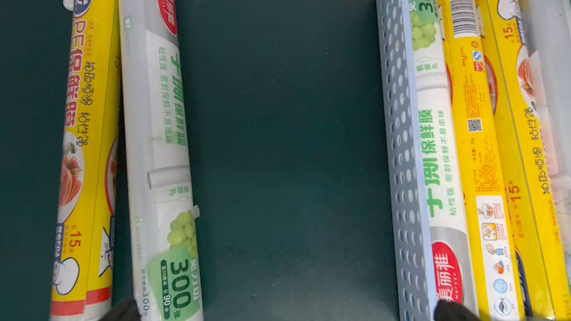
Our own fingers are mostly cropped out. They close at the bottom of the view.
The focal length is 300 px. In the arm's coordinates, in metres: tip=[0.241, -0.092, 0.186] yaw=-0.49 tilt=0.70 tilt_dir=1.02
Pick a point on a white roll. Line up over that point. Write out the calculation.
White roll: pixel (160, 148)
Spot straight below the gripper: (283, 257)
Error right in the picture ≈ -0.097 m
Error up in the picture ≈ 0.081 m
Picture right, in the arm's axes = (cos(yaw), sin(yaw)) = (cos(-0.49), sin(-0.49)) = (0.882, -0.471)
Picture up, in the arm's axes = (-sin(yaw), cos(yaw)) = (0.471, 0.882)
Move = error right × picture right + error up × picture up = -0.097 × (0.882, -0.471) + 0.081 × (0.471, 0.882) = (-0.047, 0.117) m
Goal = tip + move = (0.241, -0.092) + (-0.047, 0.117) = (0.194, 0.025) m
Length of the move = √((-0.047)² + 0.117²) = 0.126 m
Lined up to begin with (within 0.02 m)? 0.126 ≥ 0.02, so no
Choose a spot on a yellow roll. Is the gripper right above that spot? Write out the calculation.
Yellow roll: pixel (89, 148)
Spot straight below the gripper: (283, 257)
Error right in the picture ≈ -0.157 m
Error up in the picture ≈ 0.083 m
Picture right, in the arm's axes = (cos(yaw), sin(yaw)) = (cos(-0.49), sin(-0.49)) = (0.882, -0.471)
Picture up, in the arm's axes = (-sin(yaw), cos(yaw)) = (0.471, 0.882)
Move = error right × picture right + error up × picture up = -0.157 × (0.882, -0.471) + 0.083 × (0.471, 0.882) = (-0.099, 0.147) m
Goal = tip + move = (0.241, -0.092) + (-0.099, 0.147) = (0.142, 0.055) m
Length of the move = √((-0.099)² + 0.147²) = 0.177 m
Lined up (within 0.02 m)? 0.177 ≥ 0.02, so no
